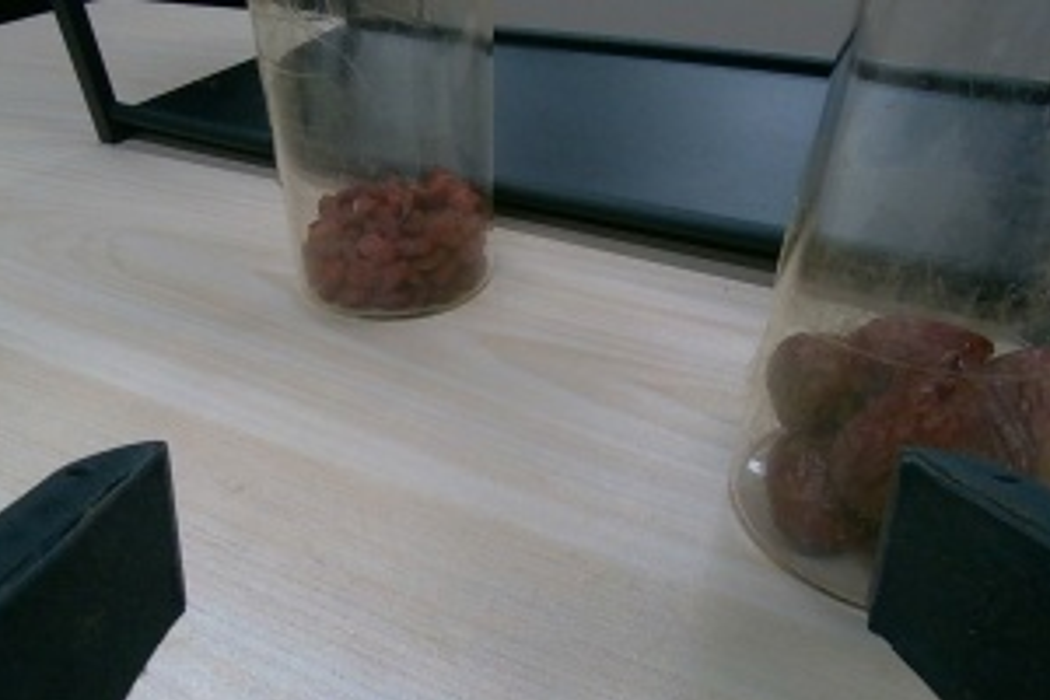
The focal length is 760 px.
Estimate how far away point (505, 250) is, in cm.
26.9
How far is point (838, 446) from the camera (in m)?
0.14
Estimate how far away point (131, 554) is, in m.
0.07
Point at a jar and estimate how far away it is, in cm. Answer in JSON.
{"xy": [376, 64], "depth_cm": 19.4}
